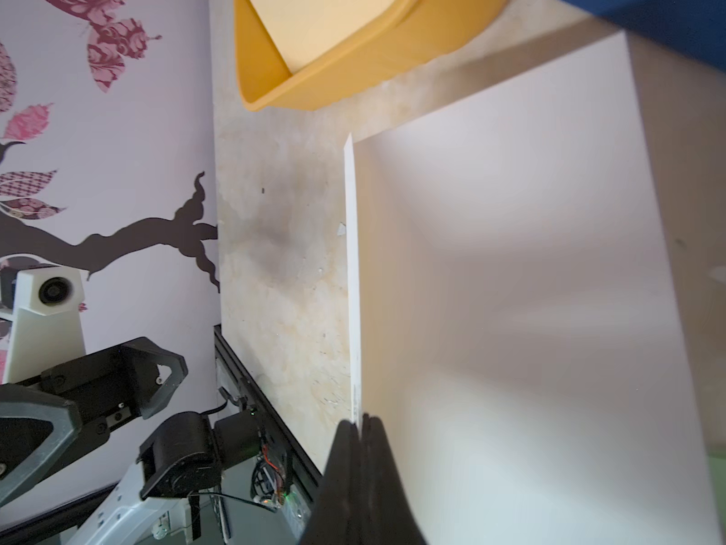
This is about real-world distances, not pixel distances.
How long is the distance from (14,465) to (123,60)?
617 mm

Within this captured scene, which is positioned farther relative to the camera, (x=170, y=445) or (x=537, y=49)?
(x=170, y=445)

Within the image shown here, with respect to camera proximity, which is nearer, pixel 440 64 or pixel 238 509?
pixel 440 64

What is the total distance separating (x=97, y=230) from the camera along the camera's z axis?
1.829ft

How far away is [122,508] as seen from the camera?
0.38m

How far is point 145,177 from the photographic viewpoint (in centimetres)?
58.5

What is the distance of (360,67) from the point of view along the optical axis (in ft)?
0.57

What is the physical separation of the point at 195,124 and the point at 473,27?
64.2cm

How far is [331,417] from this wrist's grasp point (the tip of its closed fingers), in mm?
247

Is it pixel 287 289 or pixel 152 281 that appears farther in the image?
pixel 152 281

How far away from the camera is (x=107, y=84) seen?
0.52 metres

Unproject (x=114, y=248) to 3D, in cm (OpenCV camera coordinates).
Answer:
(-48.1, -4.3, 57.8)

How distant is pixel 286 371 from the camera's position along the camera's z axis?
1.323 feet

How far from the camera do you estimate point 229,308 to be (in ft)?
1.98

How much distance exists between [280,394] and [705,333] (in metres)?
0.42

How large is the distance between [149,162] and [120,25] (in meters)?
0.22

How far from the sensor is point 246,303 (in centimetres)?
51.1

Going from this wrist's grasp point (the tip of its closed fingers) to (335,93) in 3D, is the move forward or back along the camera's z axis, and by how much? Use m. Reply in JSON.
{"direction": "forward", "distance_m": 0.131}

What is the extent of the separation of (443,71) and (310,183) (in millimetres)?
173

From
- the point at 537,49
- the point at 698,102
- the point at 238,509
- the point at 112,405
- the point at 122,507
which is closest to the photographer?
the point at 698,102

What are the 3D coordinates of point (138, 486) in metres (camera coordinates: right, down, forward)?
(-0.278, 0.247, 0.379)

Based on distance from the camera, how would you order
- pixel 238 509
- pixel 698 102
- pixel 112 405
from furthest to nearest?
pixel 238 509, pixel 112 405, pixel 698 102

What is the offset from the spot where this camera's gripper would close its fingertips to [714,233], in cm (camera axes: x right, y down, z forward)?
(12.0, -6.0, 0.8)

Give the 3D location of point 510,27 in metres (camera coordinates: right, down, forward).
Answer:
(0.072, -0.112, 0.146)

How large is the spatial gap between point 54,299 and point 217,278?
0.48 m

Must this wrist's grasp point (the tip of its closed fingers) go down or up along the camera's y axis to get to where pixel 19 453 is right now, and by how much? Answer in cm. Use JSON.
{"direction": "down", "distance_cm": 6.0}

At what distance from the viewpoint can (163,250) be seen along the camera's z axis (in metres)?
0.63
